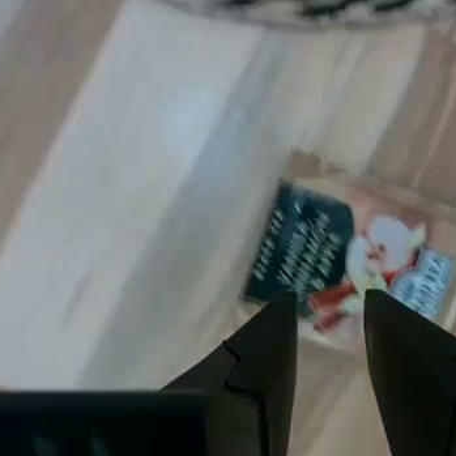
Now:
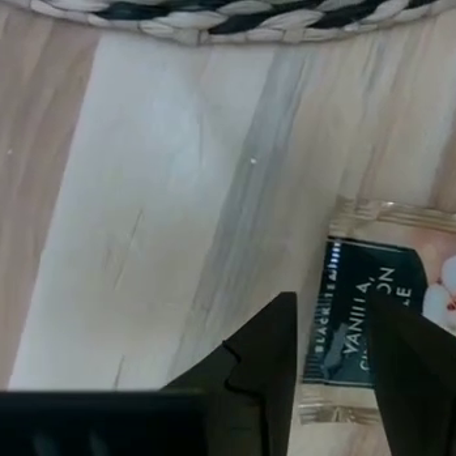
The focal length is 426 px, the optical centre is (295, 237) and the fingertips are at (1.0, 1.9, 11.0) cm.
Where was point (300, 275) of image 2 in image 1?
[254, 210]
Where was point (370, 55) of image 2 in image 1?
[336, 48]
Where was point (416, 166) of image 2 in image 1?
[361, 140]
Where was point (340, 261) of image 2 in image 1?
[288, 204]
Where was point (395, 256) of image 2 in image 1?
[332, 207]
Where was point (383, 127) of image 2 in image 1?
[339, 105]
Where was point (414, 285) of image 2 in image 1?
[344, 233]
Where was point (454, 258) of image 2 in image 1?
[379, 217]
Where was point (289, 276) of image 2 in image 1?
[245, 210]
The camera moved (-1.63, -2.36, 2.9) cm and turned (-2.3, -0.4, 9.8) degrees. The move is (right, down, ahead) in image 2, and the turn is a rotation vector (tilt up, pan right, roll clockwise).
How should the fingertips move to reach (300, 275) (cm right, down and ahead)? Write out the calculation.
Match in image 1: (254, 210)
Lens distortion: small
Corrected for the turn = (254, 210) rotated by (2.3, 0.4, -9.8) degrees = (251, 200)
Disparity in y = 200 - 275 = -75 px
Pixels from centre = 200 - 237 = -37 px
Depth = (focal length · move down - pixels from centre · move ahead) / disparity = (426 · (-2.36) - (-37) · 2.9) / (-75) = (-1005.36 - (-107.3)) / (-75) = -898.06 / (-75) = 12.0 cm
Right of the camera = (x - centre x) · depth / focal length = (300 - 295) · 12.0 / 426 = 0.1 cm
Down from the camera = (y - centre y) · depth / focal length = (275 - 237) · 12.0 / 426 = 1.1 cm
From the fingertips = (right, down, depth) - fingertips = (0.1, 1.1, 12.0) - (1.0, 1.9, 11.0) = (-0.9, -0.8, 1.0) cm
Would the fingertips close on that exact spot? maybe
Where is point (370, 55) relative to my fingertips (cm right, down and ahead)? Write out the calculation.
Match in image 1: (336, 48)
Lens distortion: small
Corrected for the turn = (336, 48) rotated by (2.3, 0.4, -9.8) degrees = (305, 23)
Disparity in x = 305 - 370 = -65 px
Pixels from centre = 305 - 295 = 10 px
Depth = (focal length · move right - pixels from centre · move ahead) / disparity = (426 · (-1.63) - 10 · 2.9) / (-65) = (-694.38 - 29) / (-65) = -723.38 / (-65) = 11.1 cm
Right of the camera = (x - centre x) · depth / focal length = (370 - 295) · 11.1 / 426 = 2.0 cm
Down from the camera = (y - centre y) · depth / focal length = (55 - 237) · 11.1 / 426 = -4.7 cm
From the fingertips = (right, down, depth) - fingertips = (2.0, -4.7, 11.1) - (1.0, 1.9, 11.0) = (1.0, -6.6, 0.1) cm
Would the fingertips close on that exact spot? no
